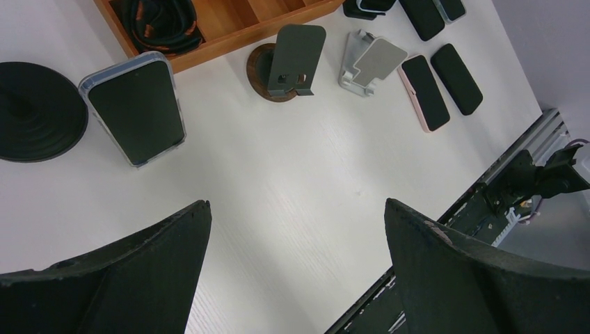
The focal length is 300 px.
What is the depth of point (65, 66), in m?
0.357
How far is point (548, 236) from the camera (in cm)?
72.6
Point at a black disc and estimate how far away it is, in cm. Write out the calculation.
Pixel: (44, 110)
Endpoints: (44, 67), (44, 160)
Span in pixels = 160 - 67 = 93 px
True span ≈ 10.7 cm
Distance from the camera = focal length · true span / span in pixels = 300 · 10.7 / 93 = 34.5 cm
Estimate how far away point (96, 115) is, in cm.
25.7
